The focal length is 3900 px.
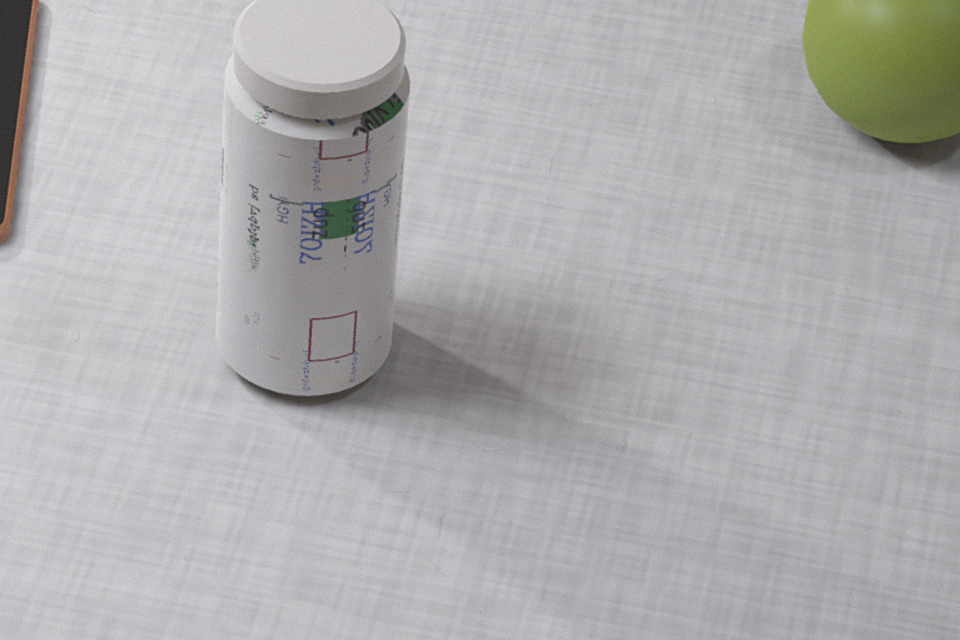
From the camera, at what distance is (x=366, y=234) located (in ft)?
4.30

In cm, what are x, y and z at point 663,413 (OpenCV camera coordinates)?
(6.4, 3.3, 136.7)

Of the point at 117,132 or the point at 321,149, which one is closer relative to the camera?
the point at 321,149

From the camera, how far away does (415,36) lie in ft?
4.97

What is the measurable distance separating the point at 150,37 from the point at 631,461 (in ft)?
0.93

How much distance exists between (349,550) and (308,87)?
0.522 ft

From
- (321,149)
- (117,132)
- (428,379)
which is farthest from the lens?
(117,132)

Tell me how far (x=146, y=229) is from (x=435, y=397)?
13.4 cm

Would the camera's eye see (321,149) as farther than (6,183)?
No

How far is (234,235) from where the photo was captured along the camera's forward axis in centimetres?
132.0

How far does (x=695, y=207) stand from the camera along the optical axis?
4.759ft

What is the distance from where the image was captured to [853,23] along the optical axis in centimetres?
144.3

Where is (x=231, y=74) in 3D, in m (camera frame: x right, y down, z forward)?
(-0.082, -0.081, 1.293)

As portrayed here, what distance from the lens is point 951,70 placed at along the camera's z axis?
1.44 meters

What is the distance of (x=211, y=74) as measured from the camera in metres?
1.49

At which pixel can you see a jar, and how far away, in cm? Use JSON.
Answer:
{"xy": [311, 192], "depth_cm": 129.0}

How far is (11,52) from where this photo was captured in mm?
1477

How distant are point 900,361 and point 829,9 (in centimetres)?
14.4
